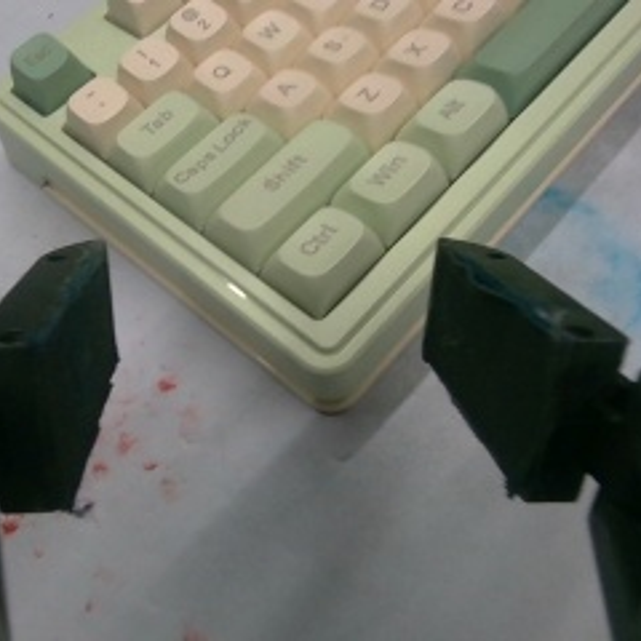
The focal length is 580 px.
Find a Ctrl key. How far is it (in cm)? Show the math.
Position in the image: (329, 255)
Endpoints: (287, 297), (363, 221)
Size in the image = sqrt((363 - 287)^2 + (297 - 221)^2) = 107 px
True size ≈ 2.3 cm
Depth = focal length * true size / size in the image = 580 * 2.3 / 107 = 12.5 cm
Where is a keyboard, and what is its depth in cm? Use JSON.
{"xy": [271, 140], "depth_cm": 14.2}
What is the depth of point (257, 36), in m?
0.158
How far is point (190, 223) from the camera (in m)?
0.140
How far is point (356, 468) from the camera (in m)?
0.129
